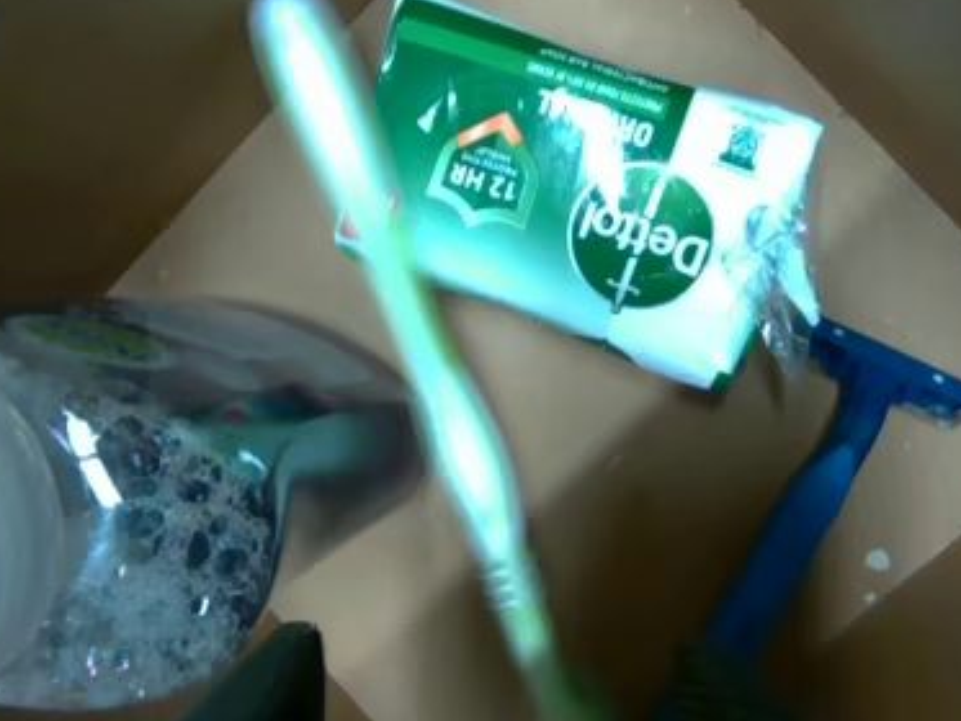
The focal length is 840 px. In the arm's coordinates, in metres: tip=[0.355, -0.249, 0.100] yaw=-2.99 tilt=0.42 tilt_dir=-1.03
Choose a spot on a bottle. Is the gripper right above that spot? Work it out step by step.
Bottle: at (3, 493)
Where the gripper would land: (572, 480)
Offset right in the image ≈ -0.053 m
Offset up in the image ≈ 0.019 m
Image right, in the arm's axes = (cos(yaw), sin(yaw)) = (cos(-2.99), sin(-2.99)) = (-0.989, -0.151)
Image up, in the arm's axes = (-sin(yaw), cos(yaw)) = (0.151, -0.989)
Move = offset right × image right + offset up × image up = -0.053 × (-0.989, -0.151) + 0.019 × (0.151, -0.989) = (0.055, -0.011) m
Target = tip + move = (0.355, -0.249) + (0.055, -0.011) = (0.410, -0.260) m
Length of the move = √(0.055² + (-0.011)²) = 0.056 m
Lined up (within 0.02 m)? 0.056 ≥ 0.02, so no
